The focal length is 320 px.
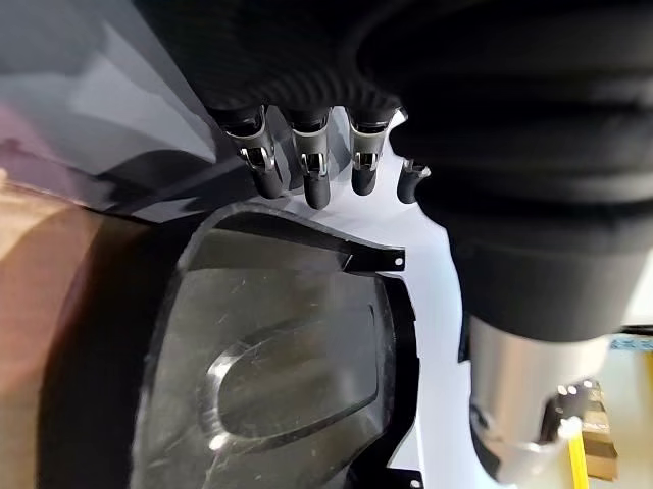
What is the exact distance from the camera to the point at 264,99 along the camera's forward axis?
0.081 meters

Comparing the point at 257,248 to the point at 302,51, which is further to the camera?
the point at 257,248

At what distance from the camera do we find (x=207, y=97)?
0.271ft

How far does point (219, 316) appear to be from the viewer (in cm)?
13.4

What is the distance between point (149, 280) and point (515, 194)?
0.309 ft

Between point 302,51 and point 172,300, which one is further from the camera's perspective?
point 172,300

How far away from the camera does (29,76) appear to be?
0.286 ft

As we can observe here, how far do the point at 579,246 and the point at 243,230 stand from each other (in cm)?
12.7

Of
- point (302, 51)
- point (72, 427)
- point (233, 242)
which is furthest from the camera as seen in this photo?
point (233, 242)

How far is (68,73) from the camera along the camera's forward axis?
9.1 centimetres

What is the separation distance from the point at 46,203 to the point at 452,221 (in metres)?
0.110

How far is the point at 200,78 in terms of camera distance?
2.98 inches

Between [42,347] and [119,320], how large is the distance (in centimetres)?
2.1

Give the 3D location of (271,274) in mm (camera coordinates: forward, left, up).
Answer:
(164, 32, -5)

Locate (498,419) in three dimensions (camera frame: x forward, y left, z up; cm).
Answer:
(7.5, -3.8, -3.6)

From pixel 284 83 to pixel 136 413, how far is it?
85 millimetres

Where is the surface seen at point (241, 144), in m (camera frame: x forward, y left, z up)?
(0.119, 0.034, 0.045)

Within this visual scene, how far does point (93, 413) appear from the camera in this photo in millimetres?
83

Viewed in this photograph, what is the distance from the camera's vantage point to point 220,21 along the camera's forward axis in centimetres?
5.9

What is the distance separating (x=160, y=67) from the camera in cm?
10.0

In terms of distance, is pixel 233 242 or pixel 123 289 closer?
pixel 123 289

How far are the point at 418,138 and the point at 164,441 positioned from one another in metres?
0.124

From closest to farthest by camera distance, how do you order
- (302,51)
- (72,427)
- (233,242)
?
(302,51) → (72,427) → (233,242)
